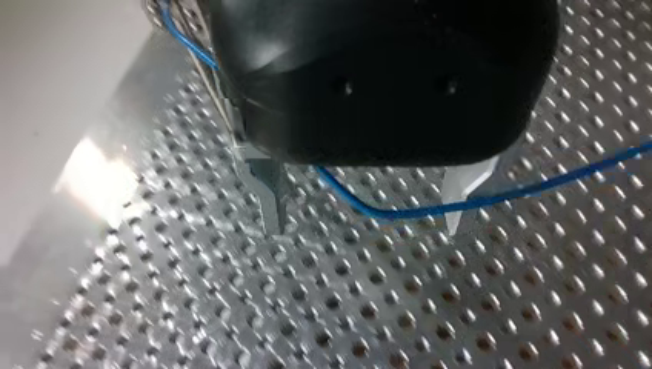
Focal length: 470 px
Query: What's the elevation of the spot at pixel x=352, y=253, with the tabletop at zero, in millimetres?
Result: Its height is 0 millimetres.
